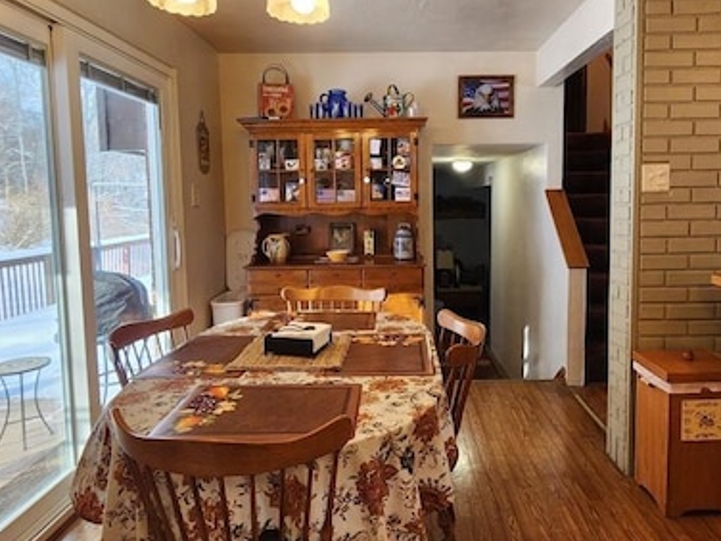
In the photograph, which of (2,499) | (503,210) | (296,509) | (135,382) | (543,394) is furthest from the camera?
(503,210)

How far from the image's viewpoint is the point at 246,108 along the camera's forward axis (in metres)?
4.03

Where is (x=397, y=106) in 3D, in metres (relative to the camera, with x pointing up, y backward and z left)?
(1.23, -3.70, -0.29)

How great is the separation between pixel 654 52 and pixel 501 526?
7.04 ft

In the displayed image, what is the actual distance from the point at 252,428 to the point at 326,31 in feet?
9.59

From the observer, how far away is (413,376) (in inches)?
61.9

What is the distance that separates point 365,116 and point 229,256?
5.07 feet

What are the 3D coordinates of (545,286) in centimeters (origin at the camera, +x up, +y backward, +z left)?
(-13, -423, -159)

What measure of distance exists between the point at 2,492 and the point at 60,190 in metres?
1.18

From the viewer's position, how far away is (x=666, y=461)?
2052 millimetres

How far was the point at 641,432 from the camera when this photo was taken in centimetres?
223

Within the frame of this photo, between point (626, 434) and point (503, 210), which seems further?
point (503, 210)

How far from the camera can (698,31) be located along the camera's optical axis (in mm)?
2114

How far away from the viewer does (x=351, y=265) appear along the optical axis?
366 cm

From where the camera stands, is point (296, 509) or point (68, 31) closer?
point (296, 509)

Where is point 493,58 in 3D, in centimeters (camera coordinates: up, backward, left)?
(167, -383, -106)

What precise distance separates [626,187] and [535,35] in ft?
5.44

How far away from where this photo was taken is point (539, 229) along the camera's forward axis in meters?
4.26

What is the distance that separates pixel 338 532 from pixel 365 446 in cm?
20

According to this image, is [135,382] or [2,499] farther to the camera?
[2,499]

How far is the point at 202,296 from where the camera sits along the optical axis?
369 cm

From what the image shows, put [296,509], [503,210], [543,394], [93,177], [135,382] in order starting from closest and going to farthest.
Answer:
[296,509] → [135,382] → [93,177] → [543,394] → [503,210]

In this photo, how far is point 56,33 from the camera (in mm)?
2153
